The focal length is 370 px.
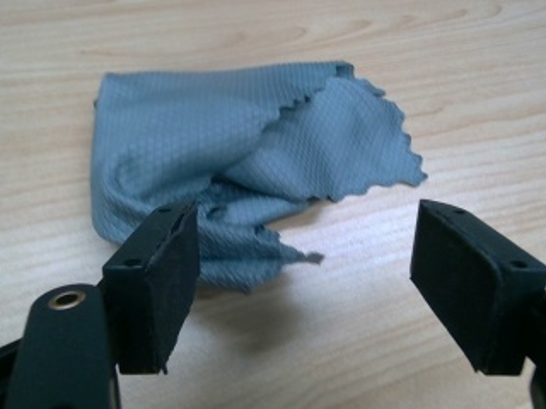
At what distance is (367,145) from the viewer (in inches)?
7.32

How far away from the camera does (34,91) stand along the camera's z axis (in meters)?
0.192

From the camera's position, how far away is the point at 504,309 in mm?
68

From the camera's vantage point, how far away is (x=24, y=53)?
0.209 m

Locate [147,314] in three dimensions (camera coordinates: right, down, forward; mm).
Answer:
(-23, 20, 68)

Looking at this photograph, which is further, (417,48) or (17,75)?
(417,48)

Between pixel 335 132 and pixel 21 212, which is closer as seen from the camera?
pixel 21 212

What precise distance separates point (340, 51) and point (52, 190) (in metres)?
0.183

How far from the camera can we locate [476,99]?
219 mm

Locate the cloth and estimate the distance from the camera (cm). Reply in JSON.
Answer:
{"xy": [251, 171], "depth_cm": 15.0}

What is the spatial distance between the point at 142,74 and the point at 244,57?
0.068 metres

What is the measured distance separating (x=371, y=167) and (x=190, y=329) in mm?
111

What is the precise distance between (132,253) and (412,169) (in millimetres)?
149

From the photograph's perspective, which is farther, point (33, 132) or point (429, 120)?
point (429, 120)

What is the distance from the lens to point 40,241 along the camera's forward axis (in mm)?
145

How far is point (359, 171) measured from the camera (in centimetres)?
17.8

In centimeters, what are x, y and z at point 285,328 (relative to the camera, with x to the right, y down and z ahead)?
(0.5, 4.5, 13.4)

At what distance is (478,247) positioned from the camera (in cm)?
7.5
